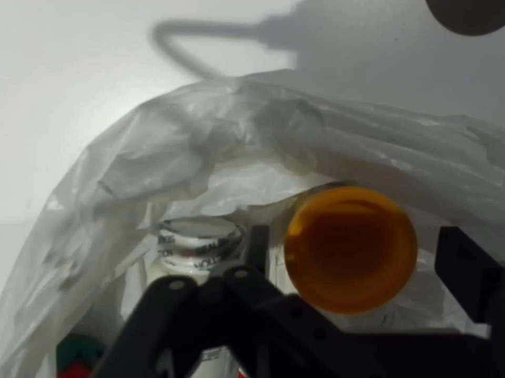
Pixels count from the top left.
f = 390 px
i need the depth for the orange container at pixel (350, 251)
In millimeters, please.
Maybe 148 mm.
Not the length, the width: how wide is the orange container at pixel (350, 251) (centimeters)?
Something like 5.0 cm.
